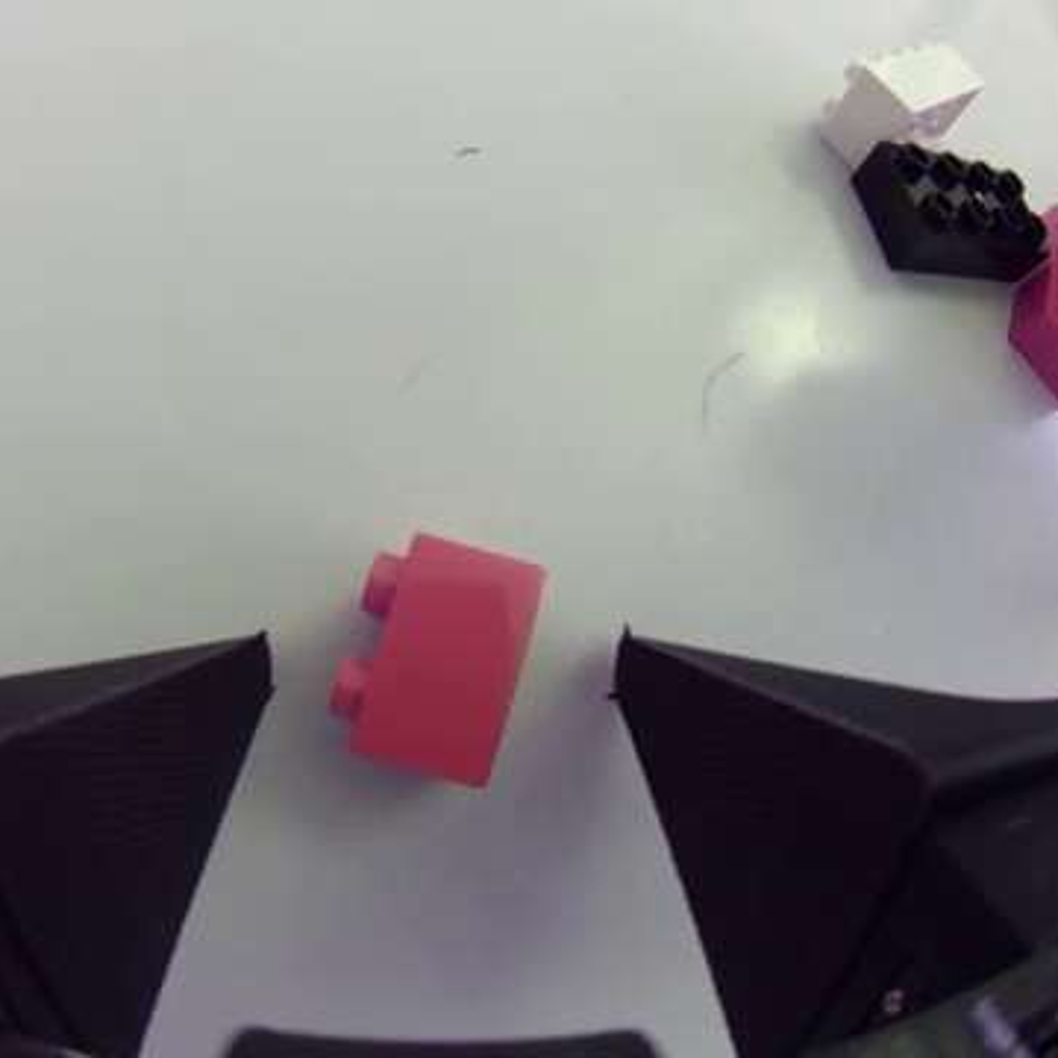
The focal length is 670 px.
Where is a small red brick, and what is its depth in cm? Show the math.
Location: (445, 659)
Edges: (400, 768), (465, 546)
Size in pixels = √((465 - 400)² + (768 - 546)²) = 231 px
Real size ≈ 3.1 cm
Depth = focal length · real size / size in pixels = 670 · 3.1 / 231 = 9.0 cm
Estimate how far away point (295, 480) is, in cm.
12.4
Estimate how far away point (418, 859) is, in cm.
10.7
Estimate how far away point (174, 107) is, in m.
0.150
